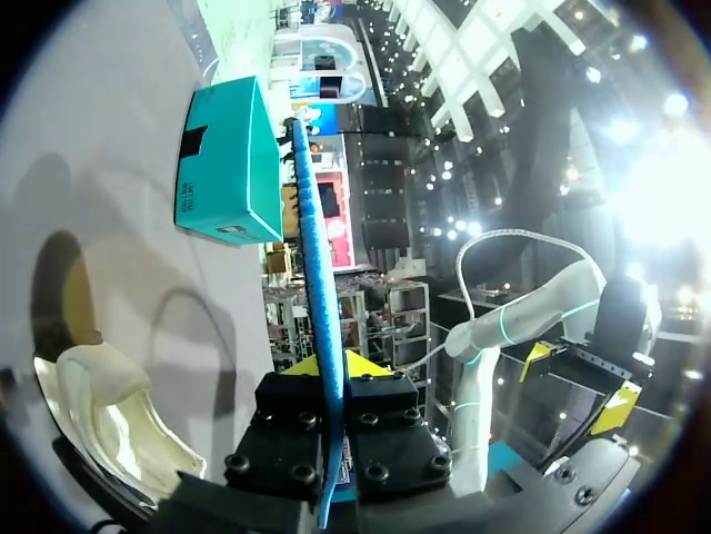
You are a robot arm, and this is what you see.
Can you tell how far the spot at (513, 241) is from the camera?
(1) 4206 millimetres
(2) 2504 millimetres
1
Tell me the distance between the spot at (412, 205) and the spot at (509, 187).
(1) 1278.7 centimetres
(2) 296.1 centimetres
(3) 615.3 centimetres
2
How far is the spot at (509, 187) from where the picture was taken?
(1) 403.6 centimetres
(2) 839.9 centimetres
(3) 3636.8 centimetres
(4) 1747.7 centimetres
1
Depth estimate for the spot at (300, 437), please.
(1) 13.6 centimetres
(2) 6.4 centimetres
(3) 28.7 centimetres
2
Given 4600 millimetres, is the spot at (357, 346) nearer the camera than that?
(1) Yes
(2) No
1
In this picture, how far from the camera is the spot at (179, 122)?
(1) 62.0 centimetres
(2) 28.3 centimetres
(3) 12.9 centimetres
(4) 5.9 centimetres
2
